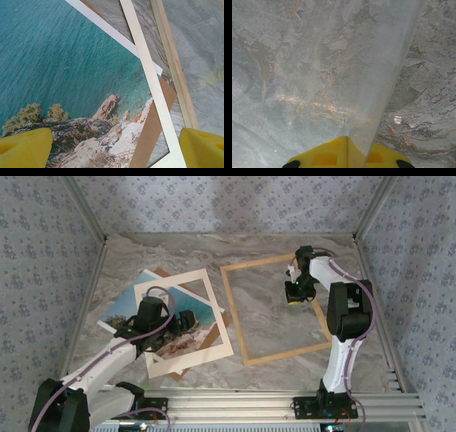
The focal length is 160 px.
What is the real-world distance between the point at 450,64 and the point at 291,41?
98 millimetres

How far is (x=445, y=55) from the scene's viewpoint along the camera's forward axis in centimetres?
8.5

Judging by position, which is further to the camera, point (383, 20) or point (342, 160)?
point (383, 20)

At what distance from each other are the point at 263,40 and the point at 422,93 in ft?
0.364

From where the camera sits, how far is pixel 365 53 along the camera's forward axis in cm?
9.4

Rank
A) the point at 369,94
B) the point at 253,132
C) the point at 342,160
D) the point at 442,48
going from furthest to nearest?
1. the point at 253,132
2. the point at 369,94
3. the point at 442,48
4. the point at 342,160

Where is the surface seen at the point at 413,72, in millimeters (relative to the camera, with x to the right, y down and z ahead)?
(42, -7, 93)

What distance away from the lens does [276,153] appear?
0.151 metres

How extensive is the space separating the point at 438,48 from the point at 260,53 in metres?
0.114

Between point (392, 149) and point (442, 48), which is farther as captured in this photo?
point (392, 149)

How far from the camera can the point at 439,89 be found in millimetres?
94

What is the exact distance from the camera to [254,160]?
0.538 feet

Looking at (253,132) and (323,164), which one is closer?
(323,164)

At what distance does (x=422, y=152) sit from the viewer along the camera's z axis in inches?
4.53

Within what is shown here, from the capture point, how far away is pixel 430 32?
0.082 meters

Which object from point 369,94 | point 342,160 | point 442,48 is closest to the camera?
point 342,160

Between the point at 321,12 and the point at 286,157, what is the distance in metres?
0.137

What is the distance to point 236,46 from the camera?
0.112m

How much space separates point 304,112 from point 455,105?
105 millimetres

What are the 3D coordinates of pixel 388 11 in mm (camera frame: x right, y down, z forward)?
(24, -39, 83)

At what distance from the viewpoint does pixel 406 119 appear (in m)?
0.107

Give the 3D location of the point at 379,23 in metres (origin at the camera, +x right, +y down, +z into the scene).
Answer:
(0.020, -0.034, 0.086)

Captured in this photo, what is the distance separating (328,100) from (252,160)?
0.402ft
